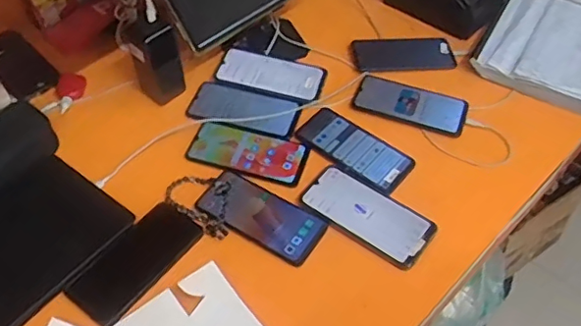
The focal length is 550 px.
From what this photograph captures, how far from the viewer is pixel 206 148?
77.9 cm

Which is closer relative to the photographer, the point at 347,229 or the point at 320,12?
the point at 347,229

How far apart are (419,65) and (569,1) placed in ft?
1.057

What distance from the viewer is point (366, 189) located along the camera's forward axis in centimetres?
74.0

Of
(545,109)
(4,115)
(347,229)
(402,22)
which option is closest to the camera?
(347,229)

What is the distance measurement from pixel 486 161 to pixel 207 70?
17.32 inches

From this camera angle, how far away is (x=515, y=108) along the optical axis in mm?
889

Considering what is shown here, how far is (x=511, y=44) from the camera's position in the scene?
0.930 m

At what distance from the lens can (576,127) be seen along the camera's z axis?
868 millimetres

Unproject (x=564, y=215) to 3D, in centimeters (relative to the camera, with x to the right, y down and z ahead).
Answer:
(63.8, 12.2, 128.6)

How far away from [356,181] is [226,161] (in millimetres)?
181

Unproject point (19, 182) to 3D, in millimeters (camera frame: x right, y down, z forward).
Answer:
(-351, 25, 716)

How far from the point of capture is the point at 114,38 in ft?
3.001

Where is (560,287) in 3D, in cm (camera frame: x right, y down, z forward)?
(75.5, 34.7, 154.5)

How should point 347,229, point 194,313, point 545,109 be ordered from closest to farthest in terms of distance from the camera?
point 194,313 < point 347,229 < point 545,109

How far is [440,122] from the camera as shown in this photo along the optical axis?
2.664 feet

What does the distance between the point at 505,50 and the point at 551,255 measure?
848 millimetres

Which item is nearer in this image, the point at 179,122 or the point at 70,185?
the point at 70,185

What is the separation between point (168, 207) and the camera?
2.364 ft

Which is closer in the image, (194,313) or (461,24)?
(194,313)

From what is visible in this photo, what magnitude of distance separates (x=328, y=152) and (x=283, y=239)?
15.5 cm

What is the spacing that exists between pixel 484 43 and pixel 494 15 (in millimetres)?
51

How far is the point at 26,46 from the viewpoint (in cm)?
88.7
